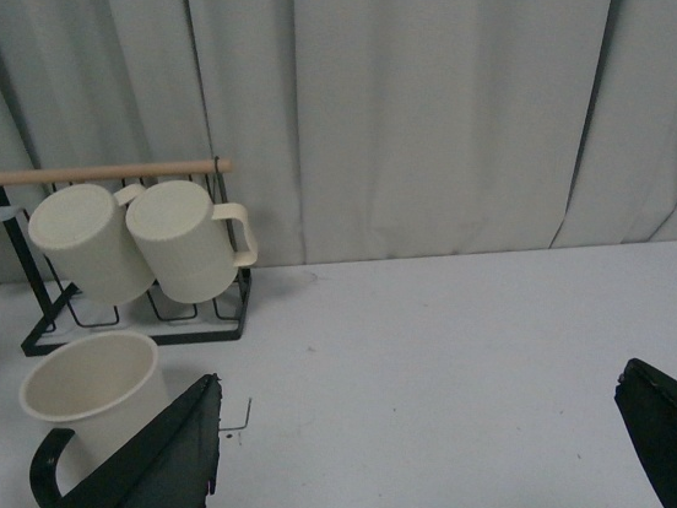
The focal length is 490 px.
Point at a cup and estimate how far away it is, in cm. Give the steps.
Location: (175, 223)
Edge pixels: (166, 181), (226, 289)
Apparent span = √((226 − 166)² + (289 − 181)²) = 124 px
Real span ≈ 11.7 cm
Depth = focal length × real span / apparent span = 490 × 11.7 / 124 = 46.2 cm
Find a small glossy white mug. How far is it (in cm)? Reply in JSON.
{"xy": [98, 387], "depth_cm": 40.5}
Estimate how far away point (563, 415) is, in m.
0.423
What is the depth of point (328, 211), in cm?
60.0
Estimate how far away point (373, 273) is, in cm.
63.7
